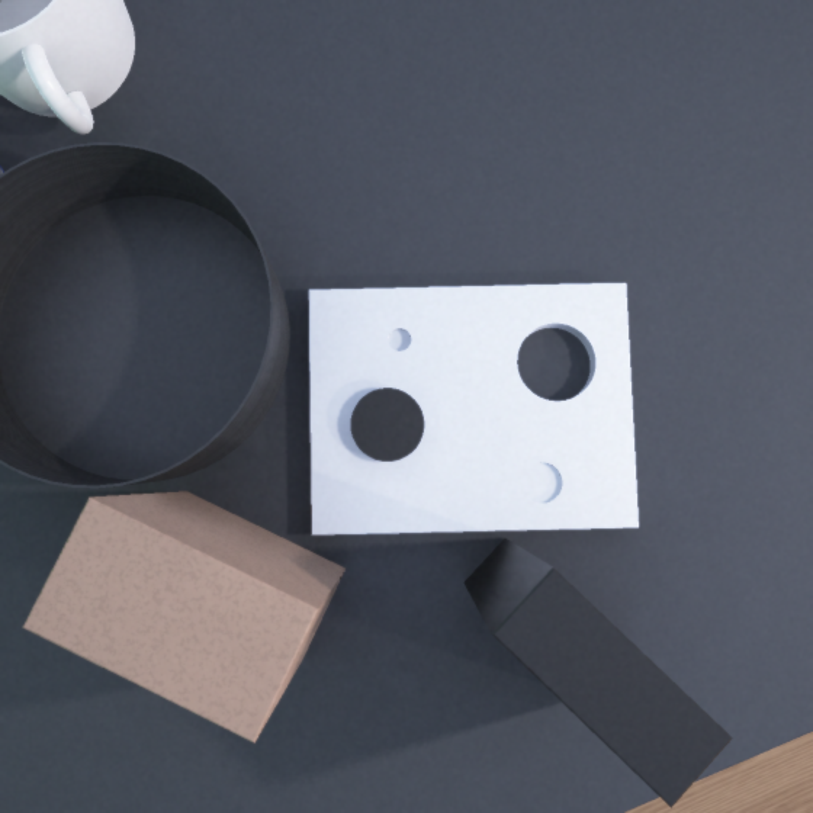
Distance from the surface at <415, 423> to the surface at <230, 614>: 14.9 cm
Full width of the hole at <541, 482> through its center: 2.1 cm
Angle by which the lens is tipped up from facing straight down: 5 deg
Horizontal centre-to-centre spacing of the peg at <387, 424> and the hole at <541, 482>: 8.6 cm
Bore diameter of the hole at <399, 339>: 1.2 cm
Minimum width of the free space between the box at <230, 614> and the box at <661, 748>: 6.3 cm
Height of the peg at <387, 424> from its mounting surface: 0.6 cm
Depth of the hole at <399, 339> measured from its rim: 0.5 cm
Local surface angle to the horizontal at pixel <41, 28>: 90 deg
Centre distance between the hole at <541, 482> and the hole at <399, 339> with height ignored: 10.6 cm
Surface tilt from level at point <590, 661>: 0 deg
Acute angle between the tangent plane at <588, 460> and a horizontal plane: 0 deg
